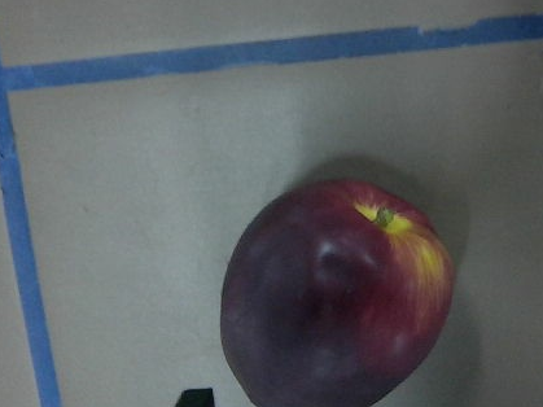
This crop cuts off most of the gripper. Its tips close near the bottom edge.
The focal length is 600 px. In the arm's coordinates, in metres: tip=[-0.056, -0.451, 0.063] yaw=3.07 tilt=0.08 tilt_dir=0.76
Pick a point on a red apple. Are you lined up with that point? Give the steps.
Red apple: at (335, 318)
Going straight down, the gripper lands at: (393, 345)
Error right in the picture ≈ -0.018 m
Error up in the picture ≈ 0.010 m
Picture right, in the arm's axes = (cos(yaw), sin(yaw)) = (cos(3.07), sin(3.07)) = (-0.997, 0.072)
Picture up, in the arm's axes = (-sin(yaw), cos(yaw)) = (-0.072, -0.997)
Move = error right × picture right + error up × picture up = -0.018 × (-0.997, 0.072) + 0.010 × (-0.072, -0.997) = (0.017, -0.011) m
New position = tip + move = (-0.056, -0.451) + (0.017, -0.011) = (-0.039, -0.462) m
Length of the move = √(0.017² + (-0.011)²) = 0.02025 m
Lined up (within 0.02 m)? 0.02025 ≥ 0.02, so no
